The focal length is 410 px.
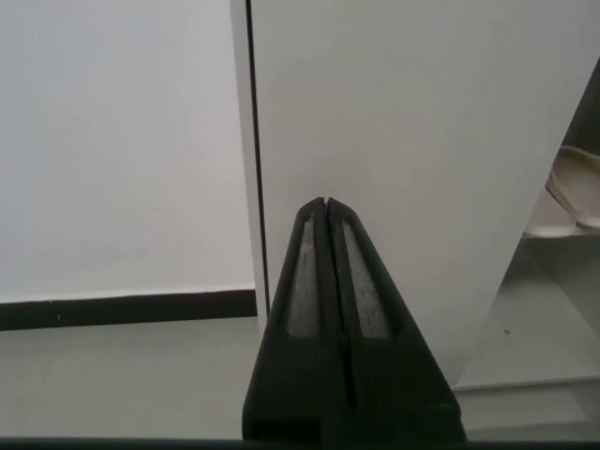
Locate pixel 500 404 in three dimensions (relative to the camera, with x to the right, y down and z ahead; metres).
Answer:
(0.297, 0.266, 0.606)

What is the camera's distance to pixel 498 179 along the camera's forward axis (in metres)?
0.315

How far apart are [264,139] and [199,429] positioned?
489 mm

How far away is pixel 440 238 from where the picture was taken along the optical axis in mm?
345

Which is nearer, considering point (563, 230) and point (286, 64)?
point (286, 64)

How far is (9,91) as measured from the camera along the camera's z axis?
0.478 m

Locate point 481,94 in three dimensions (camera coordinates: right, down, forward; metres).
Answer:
(0.119, -0.086, 0.271)

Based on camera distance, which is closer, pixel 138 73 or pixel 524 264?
pixel 138 73

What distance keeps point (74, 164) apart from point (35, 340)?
0.350m

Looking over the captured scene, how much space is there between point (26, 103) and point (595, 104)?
724 millimetres

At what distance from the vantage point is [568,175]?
0.494 meters

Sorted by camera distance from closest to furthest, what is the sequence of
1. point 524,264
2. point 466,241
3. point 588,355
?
point 466,241, point 588,355, point 524,264

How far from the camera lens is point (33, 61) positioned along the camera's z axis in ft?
1.515

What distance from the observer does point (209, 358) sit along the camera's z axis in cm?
66.7

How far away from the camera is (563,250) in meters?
0.619

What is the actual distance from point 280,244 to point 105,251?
423 mm

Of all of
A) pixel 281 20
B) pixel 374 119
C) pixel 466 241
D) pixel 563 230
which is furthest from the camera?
pixel 563 230

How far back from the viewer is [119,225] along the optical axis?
0.603 metres

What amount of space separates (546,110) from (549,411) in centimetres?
51.6

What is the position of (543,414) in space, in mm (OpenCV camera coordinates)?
(357, 278, 601)

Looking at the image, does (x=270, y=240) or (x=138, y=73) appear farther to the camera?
(x=138, y=73)

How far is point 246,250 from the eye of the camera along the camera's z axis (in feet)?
2.142

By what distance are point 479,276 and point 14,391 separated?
2.265ft
